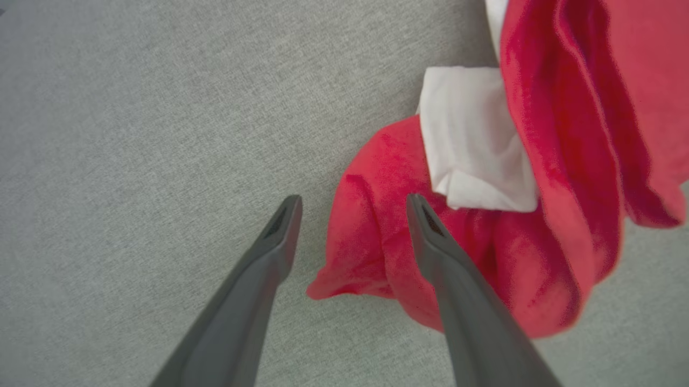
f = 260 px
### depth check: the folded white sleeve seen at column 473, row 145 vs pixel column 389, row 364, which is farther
Pixel column 389, row 364.

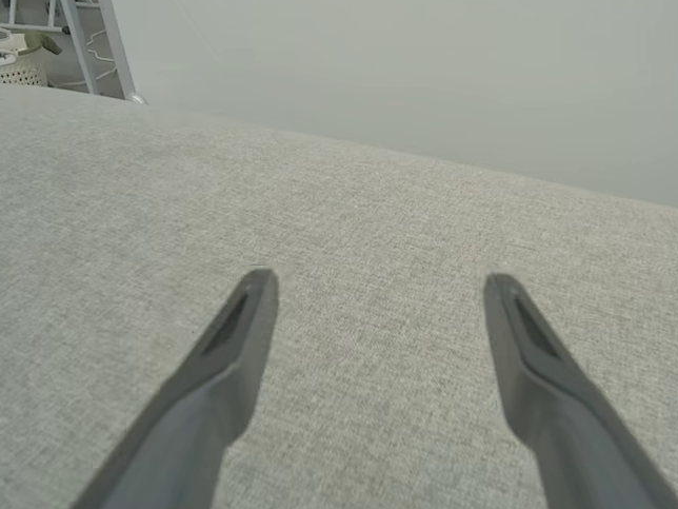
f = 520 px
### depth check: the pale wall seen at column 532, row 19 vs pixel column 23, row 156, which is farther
The pale wall seen at column 532, row 19.

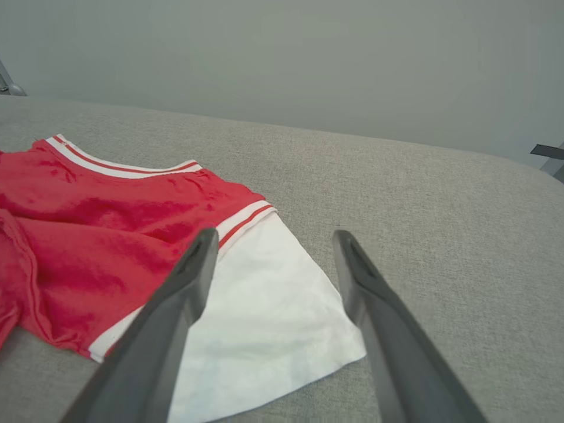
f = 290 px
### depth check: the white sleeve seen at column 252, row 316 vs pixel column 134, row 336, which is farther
The white sleeve seen at column 252, row 316.

